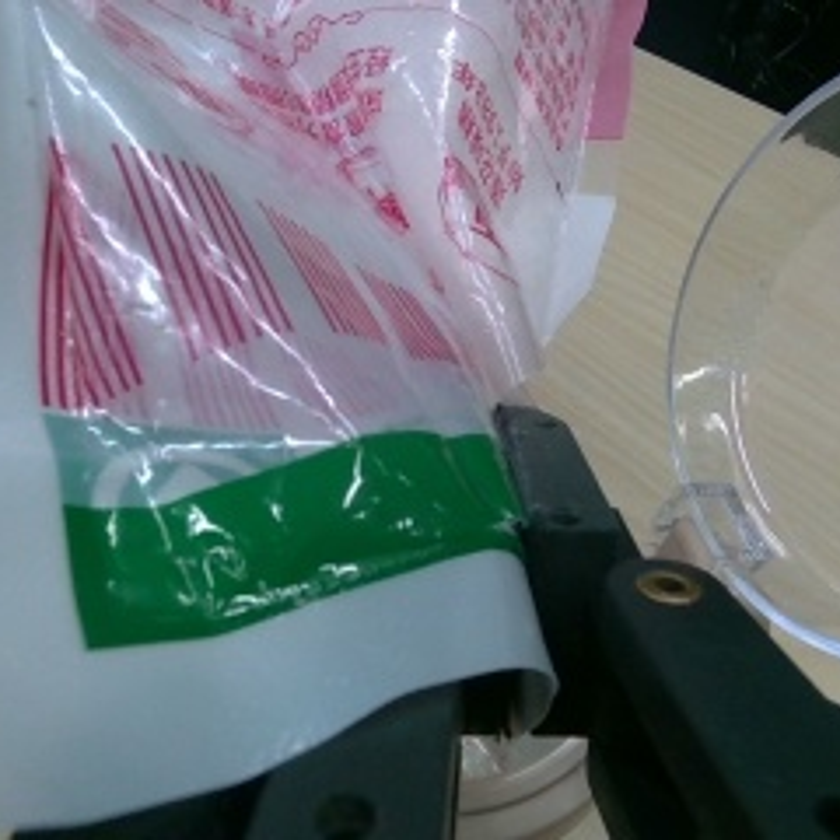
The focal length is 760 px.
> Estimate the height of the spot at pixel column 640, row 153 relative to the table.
0.0 inches
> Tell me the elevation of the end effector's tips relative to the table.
4.9 inches
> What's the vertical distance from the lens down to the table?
8.2 inches
